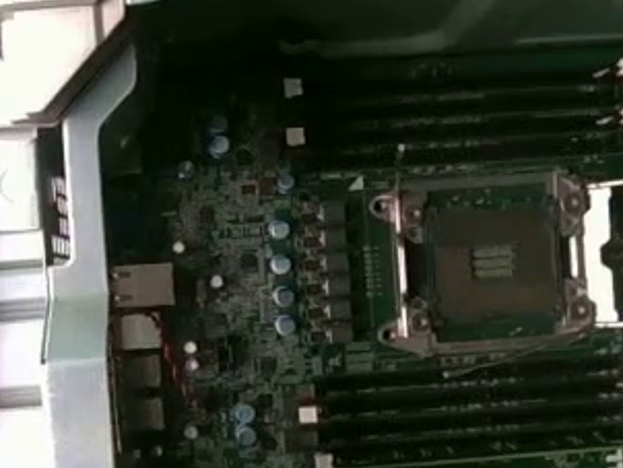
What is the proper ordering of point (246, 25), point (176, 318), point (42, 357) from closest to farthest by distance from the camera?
point (42, 357)
point (246, 25)
point (176, 318)

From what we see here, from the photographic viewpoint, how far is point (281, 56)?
1.129 feet

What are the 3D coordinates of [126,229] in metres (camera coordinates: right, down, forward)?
(-0.079, -0.002, 0.345)

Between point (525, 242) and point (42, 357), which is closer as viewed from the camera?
point (42, 357)

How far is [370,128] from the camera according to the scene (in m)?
0.356

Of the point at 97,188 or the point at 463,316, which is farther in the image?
the point at 463,316

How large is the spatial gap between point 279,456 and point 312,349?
0.049 m

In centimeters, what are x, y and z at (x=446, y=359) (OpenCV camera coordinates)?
(5.8, 5.5, 35.6)

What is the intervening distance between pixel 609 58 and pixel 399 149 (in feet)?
0.324

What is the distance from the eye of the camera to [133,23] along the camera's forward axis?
0.693 feet

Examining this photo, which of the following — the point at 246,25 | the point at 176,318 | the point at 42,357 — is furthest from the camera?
the point at 176,318

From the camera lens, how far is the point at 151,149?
0.349m

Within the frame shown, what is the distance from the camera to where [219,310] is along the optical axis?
0.347m

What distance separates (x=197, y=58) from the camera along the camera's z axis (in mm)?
339

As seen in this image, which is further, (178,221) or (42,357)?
(178,221)

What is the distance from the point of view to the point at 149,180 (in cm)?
34.8

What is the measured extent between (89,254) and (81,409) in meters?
0.042

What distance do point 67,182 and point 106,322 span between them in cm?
3.9

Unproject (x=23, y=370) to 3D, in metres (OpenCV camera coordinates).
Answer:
(-0.130, 0.061, 0.353)

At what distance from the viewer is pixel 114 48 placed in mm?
213

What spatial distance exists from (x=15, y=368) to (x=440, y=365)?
189 mm

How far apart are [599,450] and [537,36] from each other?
18.0 centimetres

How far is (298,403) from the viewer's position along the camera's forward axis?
0.331 meters
